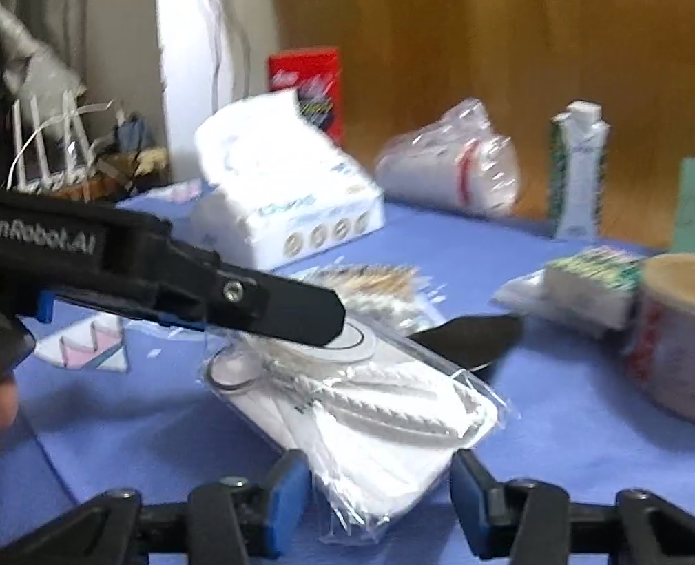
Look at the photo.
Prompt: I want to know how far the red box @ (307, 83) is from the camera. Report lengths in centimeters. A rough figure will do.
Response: 59 centimeters

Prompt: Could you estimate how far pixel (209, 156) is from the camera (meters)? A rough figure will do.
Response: 0.37 meters

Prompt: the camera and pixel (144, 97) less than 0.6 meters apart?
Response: nope

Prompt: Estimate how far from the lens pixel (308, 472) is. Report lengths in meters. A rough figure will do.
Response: 0.12 meters

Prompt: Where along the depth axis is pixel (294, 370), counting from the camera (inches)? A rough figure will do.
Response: 6 inches

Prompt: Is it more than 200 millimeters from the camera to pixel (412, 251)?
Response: yep

